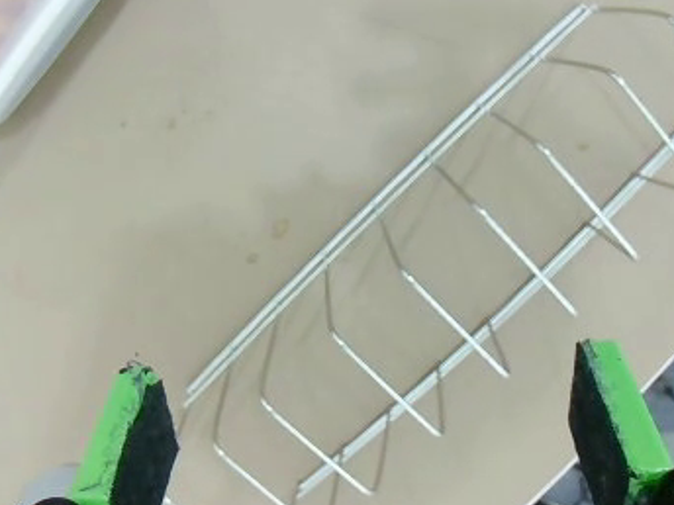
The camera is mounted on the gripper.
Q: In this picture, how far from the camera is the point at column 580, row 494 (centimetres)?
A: 144.0 cm
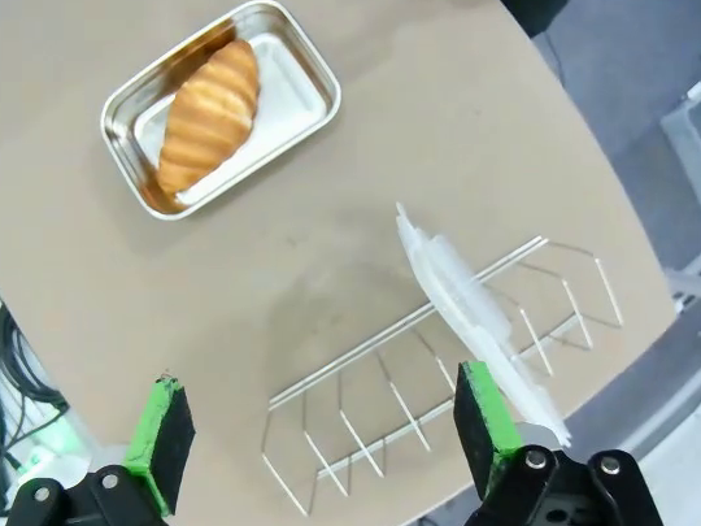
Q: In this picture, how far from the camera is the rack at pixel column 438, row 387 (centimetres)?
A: 43.2 cm
